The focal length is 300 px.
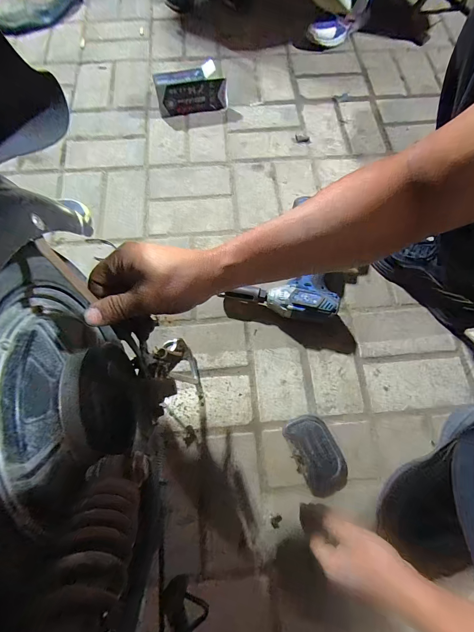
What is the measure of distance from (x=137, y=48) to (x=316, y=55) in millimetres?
501

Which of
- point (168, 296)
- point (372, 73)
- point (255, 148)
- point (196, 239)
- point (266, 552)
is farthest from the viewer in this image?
point (372, 73)

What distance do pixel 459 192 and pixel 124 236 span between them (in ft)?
1.913

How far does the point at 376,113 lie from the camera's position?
0.751 metres

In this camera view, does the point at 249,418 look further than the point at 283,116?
No

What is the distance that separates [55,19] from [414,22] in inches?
41.11

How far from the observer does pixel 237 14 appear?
0.930 meters

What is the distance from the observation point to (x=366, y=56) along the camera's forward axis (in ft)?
2.669

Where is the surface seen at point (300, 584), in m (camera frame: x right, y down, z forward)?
(0.093, 0.395, 0.436)

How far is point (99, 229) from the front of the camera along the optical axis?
644 millimetres

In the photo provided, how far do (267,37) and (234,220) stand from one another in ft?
2.600

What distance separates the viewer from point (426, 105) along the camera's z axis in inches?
29.34

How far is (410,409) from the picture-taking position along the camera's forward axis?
0.524 metres

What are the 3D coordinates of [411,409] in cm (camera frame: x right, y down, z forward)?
(30.9, 16.5, 52.4)

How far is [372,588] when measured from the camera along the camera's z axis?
11.91 inches

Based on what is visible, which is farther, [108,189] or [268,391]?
[108,189]

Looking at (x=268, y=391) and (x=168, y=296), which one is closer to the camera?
(x=168, y=296)

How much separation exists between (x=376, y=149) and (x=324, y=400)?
0.637 meters

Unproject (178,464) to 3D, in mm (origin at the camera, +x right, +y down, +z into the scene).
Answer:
(-96, 242, 484)

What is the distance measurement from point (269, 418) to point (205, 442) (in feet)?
0.384

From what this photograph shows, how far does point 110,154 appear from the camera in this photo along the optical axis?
715 mm

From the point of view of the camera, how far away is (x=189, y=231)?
644 mm

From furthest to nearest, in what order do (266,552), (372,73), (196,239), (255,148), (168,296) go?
1. (372,73)
2. (255,148)
3. (196,239)
4. (266,552)
5. (168,296)
